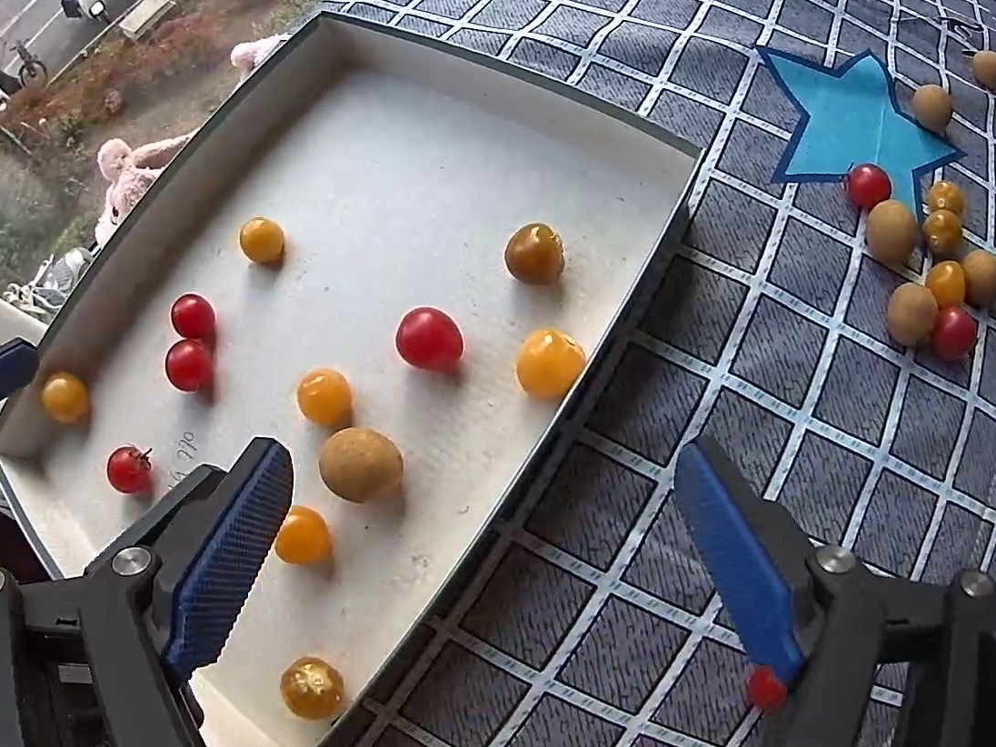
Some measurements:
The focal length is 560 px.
Q1. Told to pick the object farther left in the photo, which should the robot choose: the dark tomato at (534, 252) or the tan longan?
A1. The tan longan

Q2. Suppose a calibration error shifted a marker from the dark tomato at (534, 252) to the tan longan. In which direction is the shift, right or left?
A2. Left

